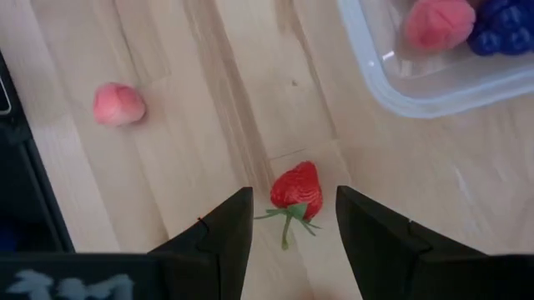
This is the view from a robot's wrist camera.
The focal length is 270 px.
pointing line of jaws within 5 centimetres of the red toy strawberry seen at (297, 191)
yes
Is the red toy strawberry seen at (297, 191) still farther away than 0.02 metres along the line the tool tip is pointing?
yes
